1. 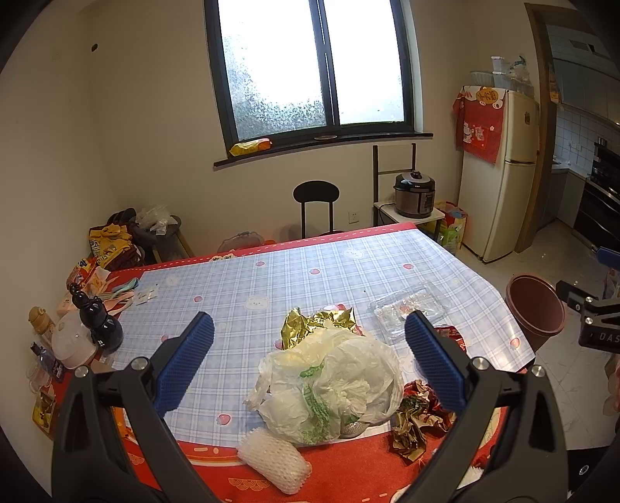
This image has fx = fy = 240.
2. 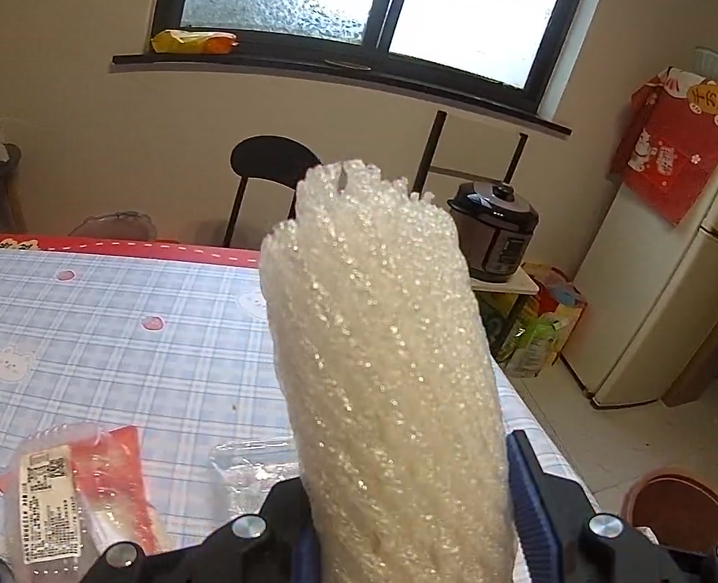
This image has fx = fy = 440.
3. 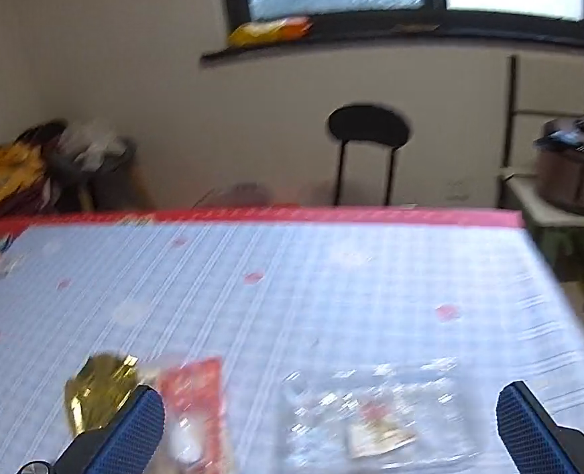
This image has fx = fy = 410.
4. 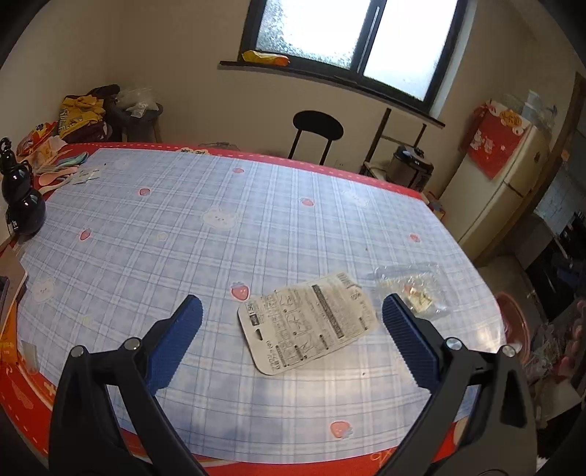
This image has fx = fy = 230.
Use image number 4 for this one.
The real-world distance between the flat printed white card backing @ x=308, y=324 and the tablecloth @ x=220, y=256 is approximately 0.16 m.
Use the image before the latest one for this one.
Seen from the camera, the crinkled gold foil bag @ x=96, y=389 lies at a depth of 0.32 m.
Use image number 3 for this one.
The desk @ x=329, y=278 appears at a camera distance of 0.54 m.
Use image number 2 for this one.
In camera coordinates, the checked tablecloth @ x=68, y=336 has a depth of 0.42 m.
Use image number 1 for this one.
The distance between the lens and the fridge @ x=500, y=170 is 1.18 m.
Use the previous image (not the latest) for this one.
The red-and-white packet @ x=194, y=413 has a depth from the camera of 0.34 m.
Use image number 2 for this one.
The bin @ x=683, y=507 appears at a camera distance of 0.44 m.
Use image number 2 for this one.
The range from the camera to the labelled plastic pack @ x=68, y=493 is 0.22 m.
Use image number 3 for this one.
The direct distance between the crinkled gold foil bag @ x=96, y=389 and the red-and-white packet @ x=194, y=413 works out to 0.09 m.
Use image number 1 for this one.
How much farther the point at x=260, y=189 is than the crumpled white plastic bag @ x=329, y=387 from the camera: 1.15 m.
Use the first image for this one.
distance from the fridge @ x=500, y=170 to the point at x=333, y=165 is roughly 1.19 m
